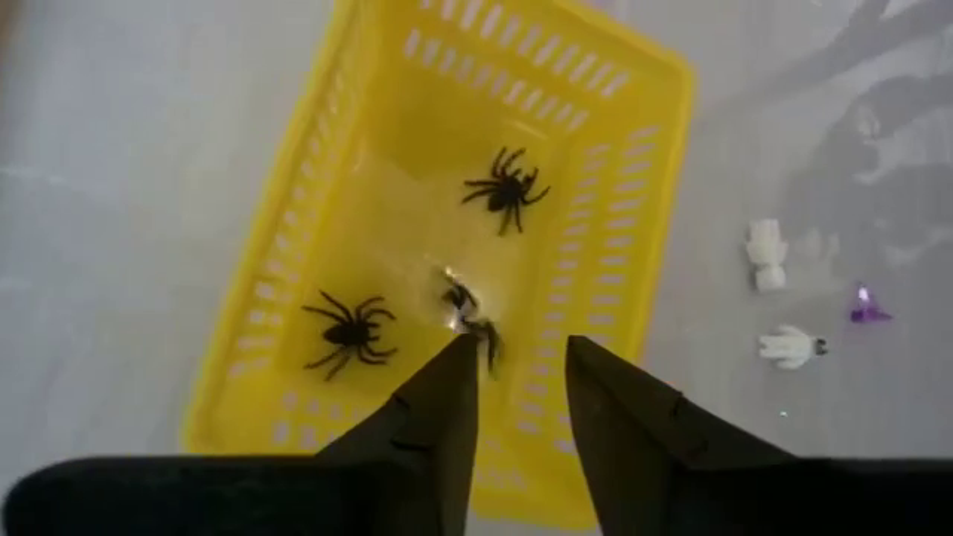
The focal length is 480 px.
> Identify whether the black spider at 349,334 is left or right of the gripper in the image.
Left, no doubt.
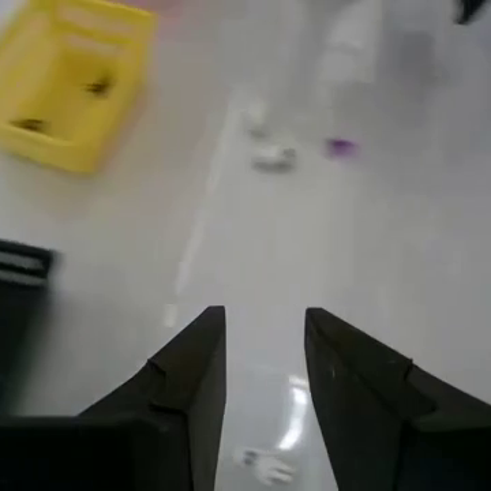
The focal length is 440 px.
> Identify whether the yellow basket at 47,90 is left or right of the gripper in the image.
Left, no doubt.
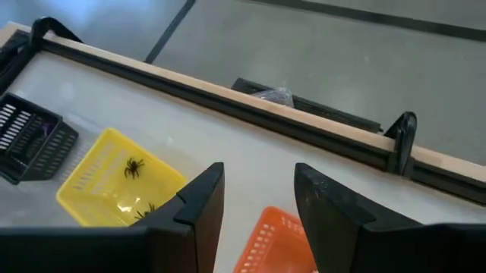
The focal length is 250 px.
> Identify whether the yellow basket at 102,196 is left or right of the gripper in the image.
Left, no doubt.
